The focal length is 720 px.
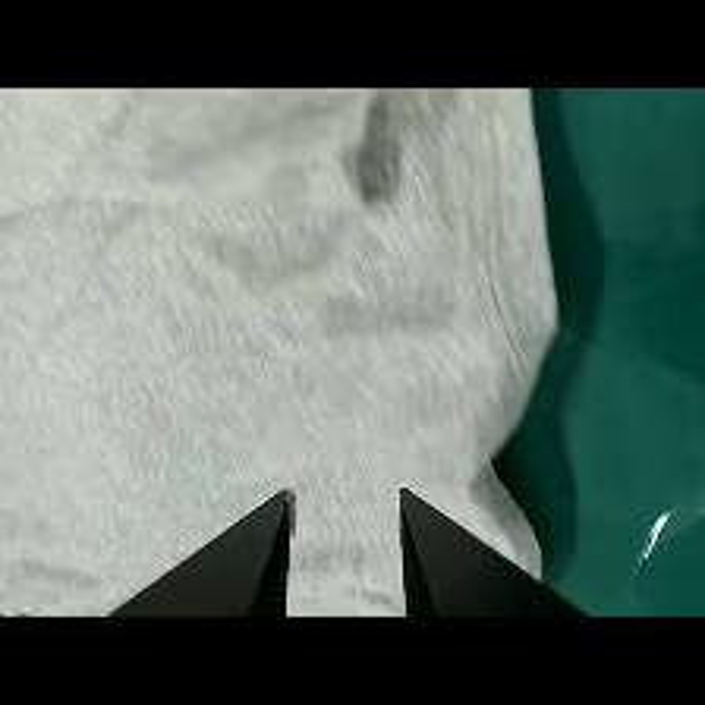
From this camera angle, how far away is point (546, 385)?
24.6cm

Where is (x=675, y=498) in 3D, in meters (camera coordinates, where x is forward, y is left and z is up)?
(0.239, -0.122, -0.035)

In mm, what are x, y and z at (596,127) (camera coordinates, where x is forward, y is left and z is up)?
(210, -84, 77)

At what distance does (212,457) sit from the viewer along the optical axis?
32.6 cm

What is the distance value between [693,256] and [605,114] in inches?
1.89

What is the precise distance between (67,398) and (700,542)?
0.279 meters

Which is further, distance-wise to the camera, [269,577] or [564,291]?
[564,291]

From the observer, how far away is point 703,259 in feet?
0.681

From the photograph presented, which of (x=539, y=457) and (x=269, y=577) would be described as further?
(x=539, y=457)

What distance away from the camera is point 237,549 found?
0.434 feet

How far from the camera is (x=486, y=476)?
264 mm

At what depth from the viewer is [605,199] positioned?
0.216m

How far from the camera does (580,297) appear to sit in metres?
0.229

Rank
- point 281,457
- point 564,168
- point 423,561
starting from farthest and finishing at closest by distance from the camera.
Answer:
point 281,457 → point 564,168 → point 423,561

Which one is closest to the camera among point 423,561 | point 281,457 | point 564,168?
point 423,561

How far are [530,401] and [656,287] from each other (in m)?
0.056

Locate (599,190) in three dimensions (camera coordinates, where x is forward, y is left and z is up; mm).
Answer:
(216, -87, 60)

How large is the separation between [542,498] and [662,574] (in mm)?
46

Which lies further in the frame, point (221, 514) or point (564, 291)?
point (221, 514)

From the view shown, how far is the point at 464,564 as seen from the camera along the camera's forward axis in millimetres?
123

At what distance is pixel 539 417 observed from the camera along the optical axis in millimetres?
251

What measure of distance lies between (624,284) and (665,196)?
0.027 m

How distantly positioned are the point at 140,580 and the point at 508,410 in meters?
0.226
